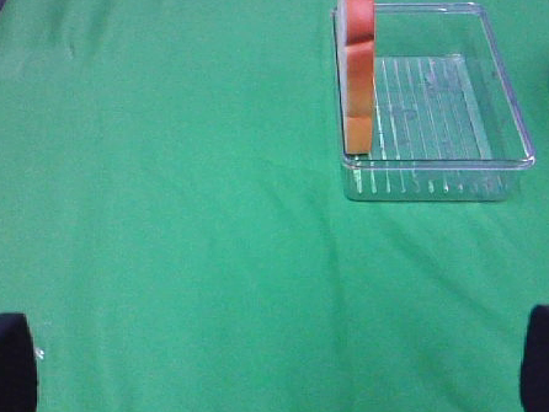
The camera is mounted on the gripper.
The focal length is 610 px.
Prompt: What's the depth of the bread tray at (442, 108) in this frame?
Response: ~52.2 cm

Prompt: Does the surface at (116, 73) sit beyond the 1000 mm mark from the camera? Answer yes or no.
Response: no

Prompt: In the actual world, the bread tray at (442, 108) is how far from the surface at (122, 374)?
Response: ~33.6 cm

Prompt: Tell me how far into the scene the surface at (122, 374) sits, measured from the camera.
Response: ~37.8 cm

